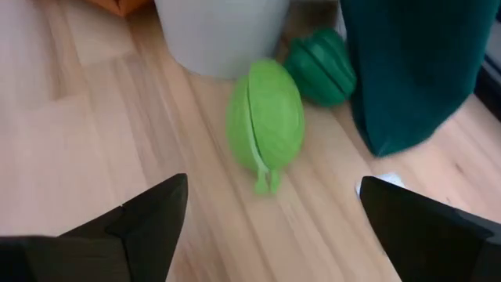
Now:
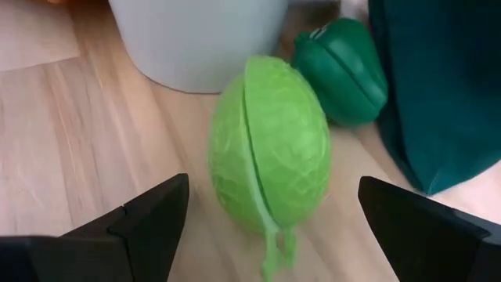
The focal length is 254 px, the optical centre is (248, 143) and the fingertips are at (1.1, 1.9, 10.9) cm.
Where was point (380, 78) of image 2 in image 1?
[350, 74]
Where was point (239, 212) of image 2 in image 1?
[242, 156]
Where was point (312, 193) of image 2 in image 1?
[290, 148]
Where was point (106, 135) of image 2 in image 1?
[157, 109]
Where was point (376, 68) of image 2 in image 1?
[347, 67]
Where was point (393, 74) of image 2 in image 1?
[360, 71]
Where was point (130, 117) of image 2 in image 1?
[172, 96]
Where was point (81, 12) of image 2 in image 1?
[134, 17]
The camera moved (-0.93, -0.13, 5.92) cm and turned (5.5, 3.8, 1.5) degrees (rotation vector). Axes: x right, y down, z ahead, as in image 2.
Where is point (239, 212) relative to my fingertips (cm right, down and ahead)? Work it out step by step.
Same point in image 1: (242, 156)
Lens distortion: small
With the camera's turn undone = (242, 156) rotated by (-5.5, -3.8, -1.5) degrees = (226, 181)
Parallax in y = 181 − 212 = -31 px
Pixels from centre = 181 − 143 = 38 px
Depth = (focal length × move down − pixels from centre × move ahead) / parallax = (254 × (-0.13) − 38 × 5.92) / (-31) = (-33.02 − 224.96) / (-31) = -257.98 / (-31) = 8.3 cm
Right of the camera = (x − centre x) × depth / focal length = (239 − 248) × 8.3 / 254 = -0.3 cm
Down from the camera = (y − centre y) × depth / focal length = (212 − 143) × 8.3 / 254 = 2.3 cm
Offset = (right, down, depth) − fingertips = (-0.3, 2.3, 8.3) − (1.1, 1.9, 10.9) = (-1.4, 0.4, -2.6) cm
Between the fingers? maybe
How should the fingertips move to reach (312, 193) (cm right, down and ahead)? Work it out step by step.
Same point in image 1: (290, 148)
Lens distortion: small
With the camera's turn undone = (290, 148) rotated by (-5.5, -3.8, -1.5) degrees = (273, 171)
Parallax in x = 273 − 312 = -39 px
Pixels from centre = 273 − 248 = 25 px
Depth = (focal length × move right − pixels from centre × move ahead) / parallax = (254 × (-0.93) − 25 × 5.92) / (-39) = (-236.22 − 148) / (-39) = -384.22 / (-39) = 9.9 cm
Right of the camera = (x − centre x) × depth / focal length = (312 − 248) × 9.9 / 254 = 2.5 cm
Down from the camera = (y − centre y) × depth / focal length = (193 − 143) × 9.9 / 254 = 1.9 cm
Offset = (right, down, depth) − fingertips = (2.5, 1.9, 9.9) − (1.1, 1.9, 10.9) = (1.4, 0.0, -1.0) cm
Between the fingers? yes
